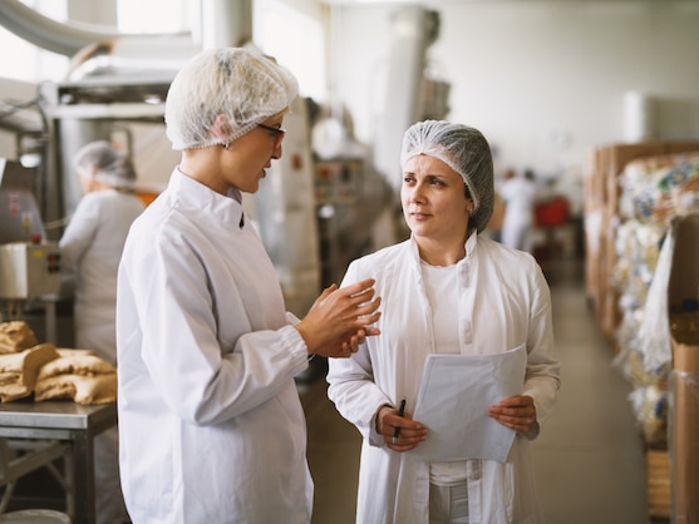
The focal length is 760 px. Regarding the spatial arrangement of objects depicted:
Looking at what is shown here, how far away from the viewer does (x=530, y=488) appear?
5.55ft

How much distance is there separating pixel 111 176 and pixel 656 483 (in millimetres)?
2691

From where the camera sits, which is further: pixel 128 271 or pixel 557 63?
pixel 557 63

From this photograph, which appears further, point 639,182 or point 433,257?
point 639,182

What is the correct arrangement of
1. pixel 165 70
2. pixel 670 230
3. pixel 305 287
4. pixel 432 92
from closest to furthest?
pixel 670 230
pixel 165 70
pixel 305 287
pixel 432 92

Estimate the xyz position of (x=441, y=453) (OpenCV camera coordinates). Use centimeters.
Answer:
(20, 41, 163)

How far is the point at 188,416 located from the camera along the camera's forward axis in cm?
129

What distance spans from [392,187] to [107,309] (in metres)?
3.29

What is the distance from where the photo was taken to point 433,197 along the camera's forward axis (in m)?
1.67

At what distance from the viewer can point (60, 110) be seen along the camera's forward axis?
12.2ft

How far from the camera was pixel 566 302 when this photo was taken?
28.4ft

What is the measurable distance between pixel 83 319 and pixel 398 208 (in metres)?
3.04

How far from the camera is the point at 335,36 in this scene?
12.3m

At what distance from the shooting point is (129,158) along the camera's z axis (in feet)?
12.6

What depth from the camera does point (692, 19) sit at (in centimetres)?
1305

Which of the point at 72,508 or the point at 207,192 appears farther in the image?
the point at 72,508

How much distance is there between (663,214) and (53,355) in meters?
2.58

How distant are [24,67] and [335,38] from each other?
777 centimetres

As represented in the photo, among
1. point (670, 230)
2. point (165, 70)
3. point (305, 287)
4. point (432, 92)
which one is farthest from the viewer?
point (432, 92)

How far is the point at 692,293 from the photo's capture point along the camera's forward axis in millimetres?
2554

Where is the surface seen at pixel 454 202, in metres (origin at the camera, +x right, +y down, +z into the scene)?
(0.23, -0.13, 1.68)

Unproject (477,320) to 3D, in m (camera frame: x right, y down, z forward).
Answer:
(0.28, 0.13, 1.64)

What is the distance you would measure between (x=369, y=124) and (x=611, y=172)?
3.45m
